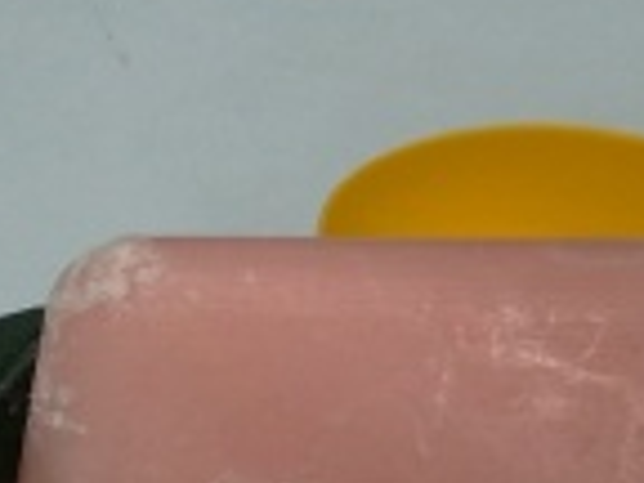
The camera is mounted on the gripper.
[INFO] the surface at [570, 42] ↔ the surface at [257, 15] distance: 104 mm
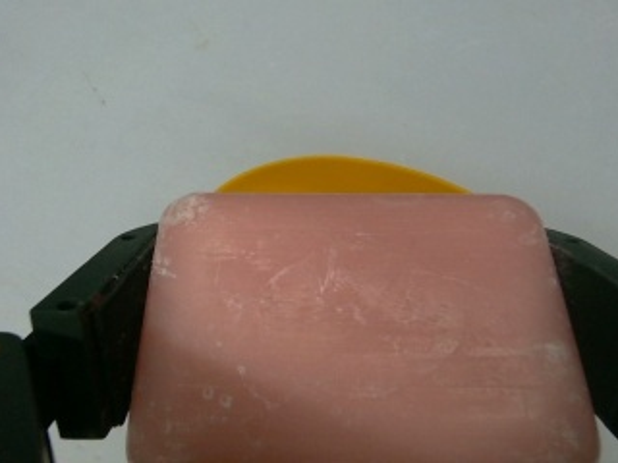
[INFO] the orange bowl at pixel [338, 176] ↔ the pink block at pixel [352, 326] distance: 90 mm
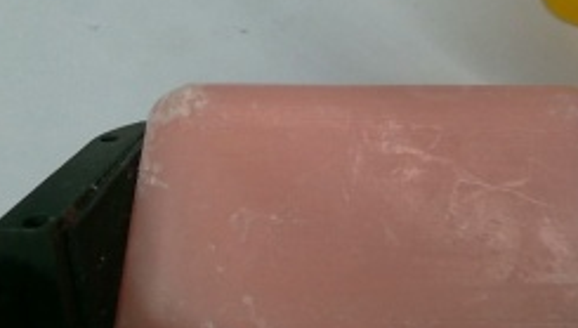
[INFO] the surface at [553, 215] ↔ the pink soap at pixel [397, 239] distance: 21 mm
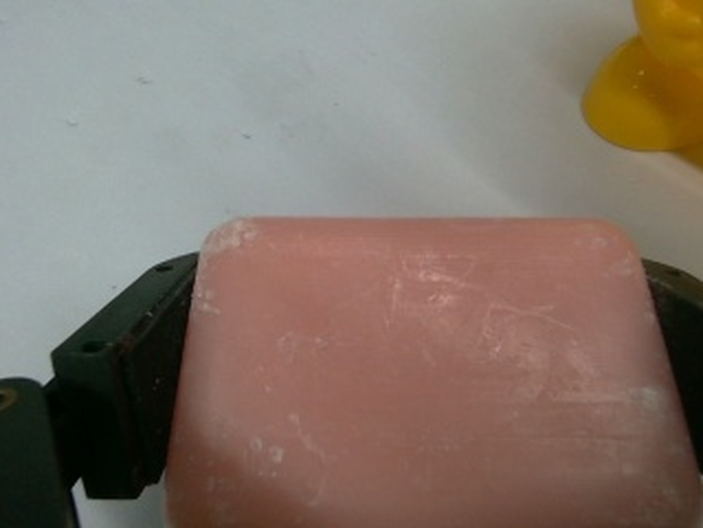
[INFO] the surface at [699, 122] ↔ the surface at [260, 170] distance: 109 mm
